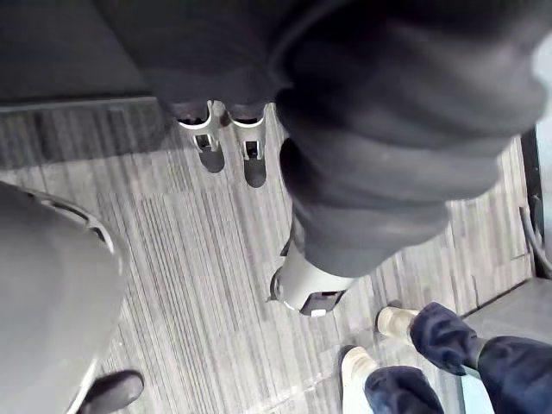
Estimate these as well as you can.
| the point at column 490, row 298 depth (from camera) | 936 millimetres |
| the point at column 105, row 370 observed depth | 504 millimetres |
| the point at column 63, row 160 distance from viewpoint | 457 millimetres |
